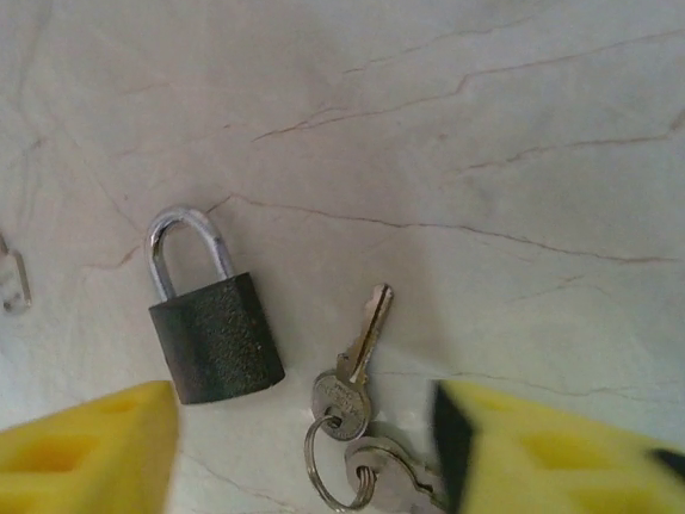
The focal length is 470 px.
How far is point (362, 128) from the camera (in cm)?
10.2
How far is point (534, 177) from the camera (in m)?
0.086
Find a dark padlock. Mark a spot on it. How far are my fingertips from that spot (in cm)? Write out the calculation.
Where the fingertips would meet: pixel (305, 406), depth ≈ 9.3 cm
Dark padlock: pixel (214, 334), depth ≈ 11.3 cm
Ahead = object depth - fingertip depth = 11.3 - 9.3 = 2.0 cm
Right of the fingertips ≈ -2.2 cm
Down from the fingertips ≈ -1.0 cm
Straight-line distance = √(ahead² + right² + down²) = √(2.0² + (-2.2)² + (-1.0)²) = 3.1 cm
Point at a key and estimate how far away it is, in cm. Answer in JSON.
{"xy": [341, 397], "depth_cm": 11.1}
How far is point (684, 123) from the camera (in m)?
0.075
